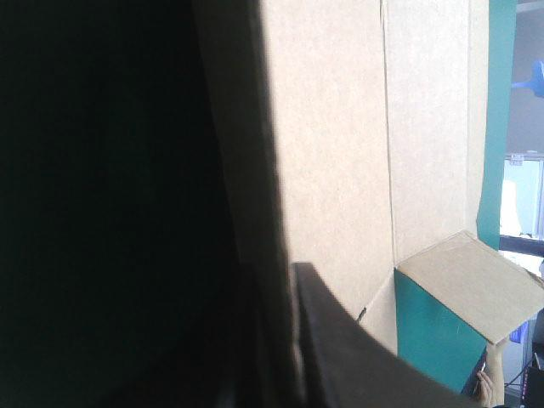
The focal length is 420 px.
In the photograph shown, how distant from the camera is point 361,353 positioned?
0.240ft

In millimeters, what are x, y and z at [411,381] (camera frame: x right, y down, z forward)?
(22, 30, 64)

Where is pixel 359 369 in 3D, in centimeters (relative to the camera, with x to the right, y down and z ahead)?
(1.5, 3.0, 6.8)

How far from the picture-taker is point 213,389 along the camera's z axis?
62mm

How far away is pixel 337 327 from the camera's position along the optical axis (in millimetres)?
82

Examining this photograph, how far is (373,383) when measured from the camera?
6.4 centimetres

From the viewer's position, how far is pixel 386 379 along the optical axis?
0.065 m

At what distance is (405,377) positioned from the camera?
65mm

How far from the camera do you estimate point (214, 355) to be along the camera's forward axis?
7.4 cm

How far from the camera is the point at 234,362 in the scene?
0.072 metres

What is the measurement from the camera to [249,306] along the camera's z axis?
9.5cm

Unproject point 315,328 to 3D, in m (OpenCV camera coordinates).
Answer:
(0.009, 0.028, 0.082)
